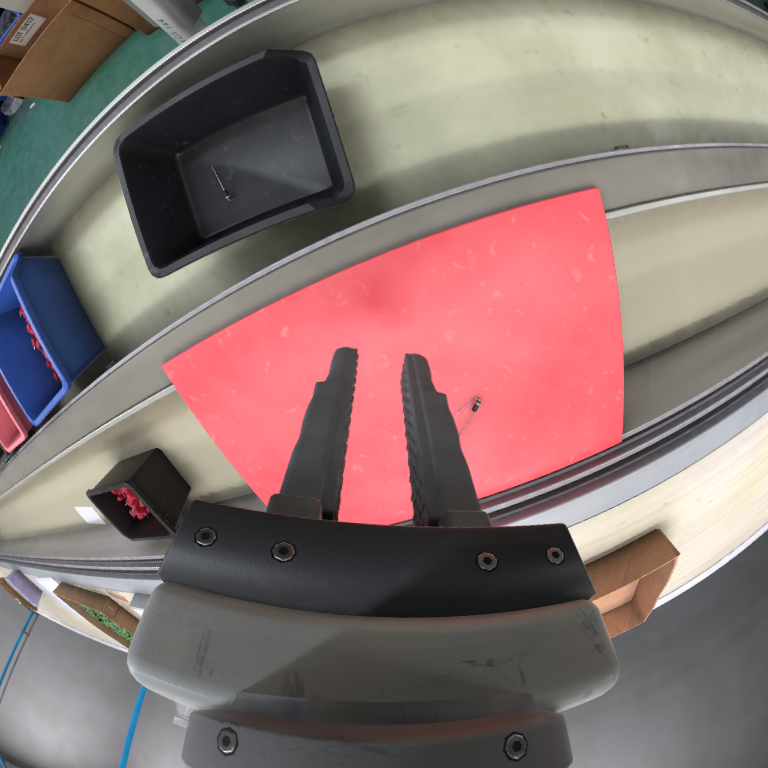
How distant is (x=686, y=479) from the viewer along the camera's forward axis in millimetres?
255

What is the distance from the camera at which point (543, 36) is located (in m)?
0.15

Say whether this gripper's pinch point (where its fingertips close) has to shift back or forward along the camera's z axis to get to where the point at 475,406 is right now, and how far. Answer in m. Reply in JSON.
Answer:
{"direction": "forward", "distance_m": 0.063}

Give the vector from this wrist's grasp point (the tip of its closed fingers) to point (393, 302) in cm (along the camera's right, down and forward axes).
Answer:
(0.8, -4.0, 3.1)

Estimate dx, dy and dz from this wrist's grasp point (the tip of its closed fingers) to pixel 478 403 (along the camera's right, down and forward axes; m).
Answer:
(0.068, 0.023, 0.062)

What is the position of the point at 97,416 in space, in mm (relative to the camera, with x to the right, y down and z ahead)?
(-281, 32, 248)

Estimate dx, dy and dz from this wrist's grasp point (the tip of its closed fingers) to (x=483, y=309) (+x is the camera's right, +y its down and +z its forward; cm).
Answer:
(6.4, -3.7, 3.3)

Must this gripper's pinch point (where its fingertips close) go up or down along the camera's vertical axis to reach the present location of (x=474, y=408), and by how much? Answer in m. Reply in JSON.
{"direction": "down", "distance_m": 0.026}

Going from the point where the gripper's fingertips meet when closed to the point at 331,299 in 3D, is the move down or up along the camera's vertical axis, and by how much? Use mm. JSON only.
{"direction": "up", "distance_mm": 42}

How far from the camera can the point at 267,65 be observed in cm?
14.0

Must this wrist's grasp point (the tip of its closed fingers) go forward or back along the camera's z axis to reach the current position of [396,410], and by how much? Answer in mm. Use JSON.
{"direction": "forward", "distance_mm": 68}

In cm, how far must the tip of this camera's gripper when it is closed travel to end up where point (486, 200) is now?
11.7

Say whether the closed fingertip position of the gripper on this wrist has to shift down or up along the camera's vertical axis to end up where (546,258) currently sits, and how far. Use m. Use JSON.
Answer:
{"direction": "up", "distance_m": 0.069}

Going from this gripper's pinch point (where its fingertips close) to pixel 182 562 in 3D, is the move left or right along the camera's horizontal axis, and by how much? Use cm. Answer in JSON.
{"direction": "left", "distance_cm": 3.3}

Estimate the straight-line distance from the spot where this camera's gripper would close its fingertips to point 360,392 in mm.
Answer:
64

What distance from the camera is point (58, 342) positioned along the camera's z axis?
220 mm

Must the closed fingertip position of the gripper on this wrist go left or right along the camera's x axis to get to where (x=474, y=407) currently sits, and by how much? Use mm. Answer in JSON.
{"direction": "right", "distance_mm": 66}
